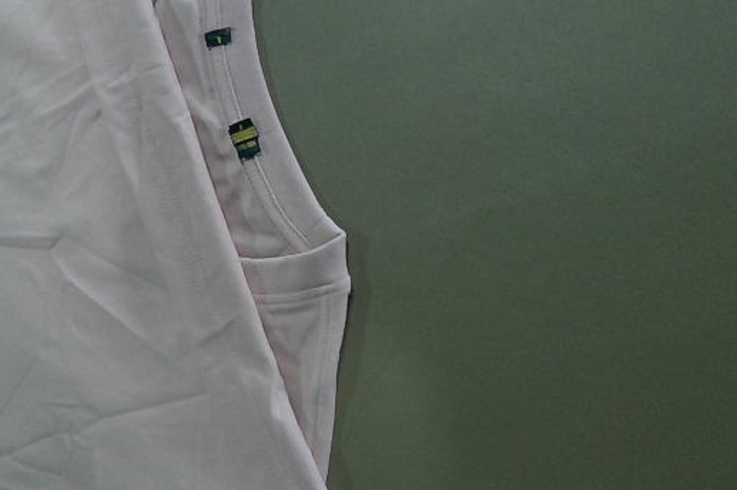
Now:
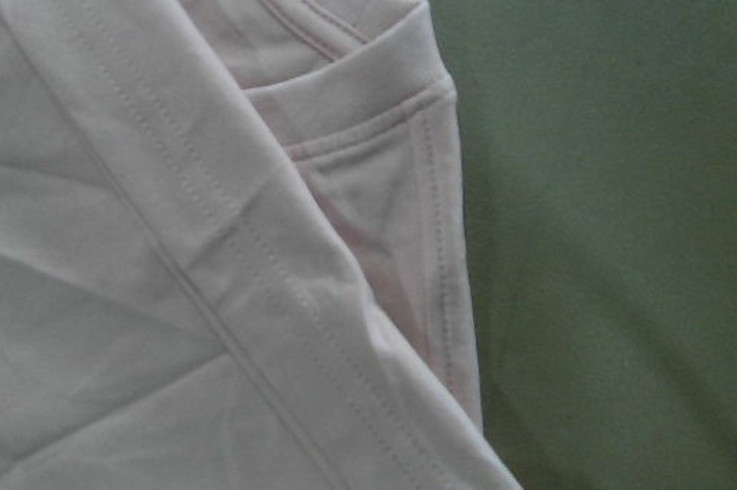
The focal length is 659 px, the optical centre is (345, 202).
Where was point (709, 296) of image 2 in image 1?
[464, 440]
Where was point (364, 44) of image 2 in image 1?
[307, 250]
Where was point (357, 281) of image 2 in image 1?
[273, 378]
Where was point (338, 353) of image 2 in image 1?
[259, 412]
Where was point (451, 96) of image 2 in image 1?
[345, 290]
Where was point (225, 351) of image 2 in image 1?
[206, 392]
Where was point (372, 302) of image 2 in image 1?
[281, 389]
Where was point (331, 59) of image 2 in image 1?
[290, 252]
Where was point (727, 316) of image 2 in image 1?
[472, 455]
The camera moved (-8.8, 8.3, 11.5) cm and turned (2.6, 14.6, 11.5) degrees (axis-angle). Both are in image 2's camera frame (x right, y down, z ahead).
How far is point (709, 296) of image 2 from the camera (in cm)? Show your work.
Match in image 1: (464, 440)
Lens distortion: small
Corrected for the turn = (464, 440) rotated by (-2.6, -14.6, -11.5) degrees = (344, 457)
Shift in x = 344 - 709 = -365 px
Pixels from centre = 344 - 345 = -1 px
Depth = (focal length * move right - pixels from centre * move ahead) / shift = (659 * (-8.8) - (-1) * 11.5) / (-365) = (-5799.2 - (-11.5)) / (-365) = -5787.7 / (-365) = 15.9 cm
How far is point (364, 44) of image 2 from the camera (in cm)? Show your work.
Match in image 1: (307, 250)
Lens distortion: small
Corrected for the turn = (307, 250) rotated by (-2.6, -14.6, -11.5) degrees = (147, 308)
Shift in y = 308 - 44 = 264 px
Pixels from centre = 308 - 202 = 106 px
Depth = (focal length * move down - pixels from centre * move ahead) / shift = (659 * 8.3 - 106 * 11.5) / 264 = (5469.7 - 1219) / 264 = 4250.7 / 264 = 16.1 cm
